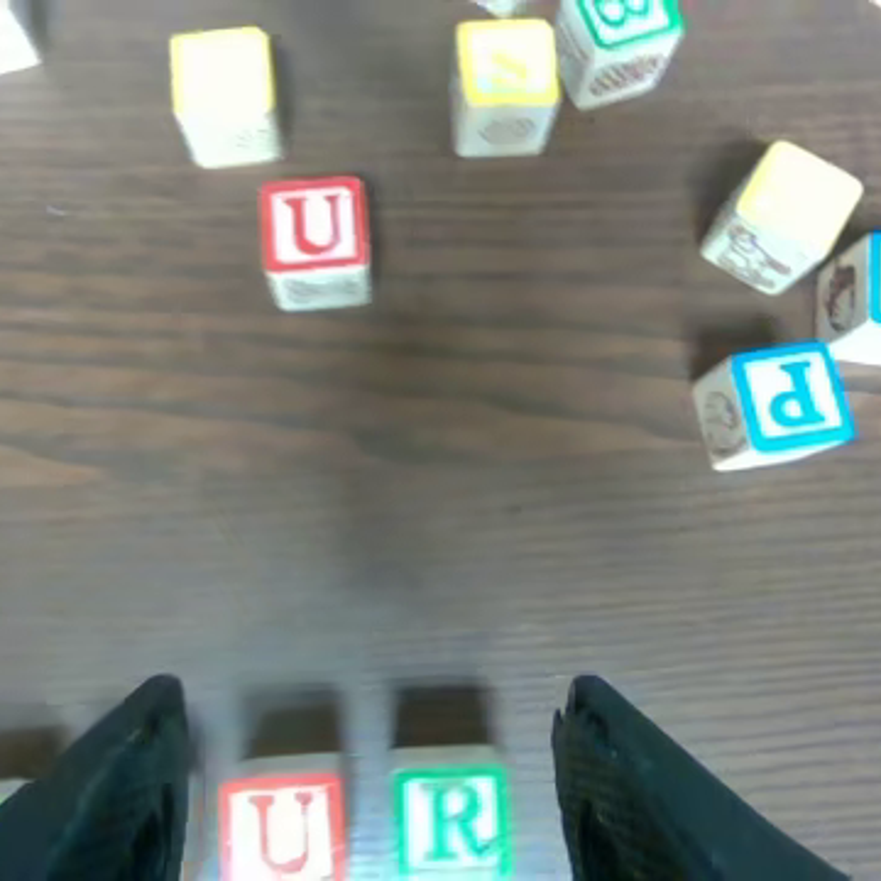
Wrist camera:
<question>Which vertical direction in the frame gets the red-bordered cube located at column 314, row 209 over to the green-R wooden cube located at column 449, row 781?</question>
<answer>Down.</answer>
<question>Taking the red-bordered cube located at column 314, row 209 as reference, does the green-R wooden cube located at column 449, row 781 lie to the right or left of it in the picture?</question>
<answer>Right.</answer>
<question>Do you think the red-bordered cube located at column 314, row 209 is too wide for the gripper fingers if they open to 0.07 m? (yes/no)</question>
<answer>No.</answer>
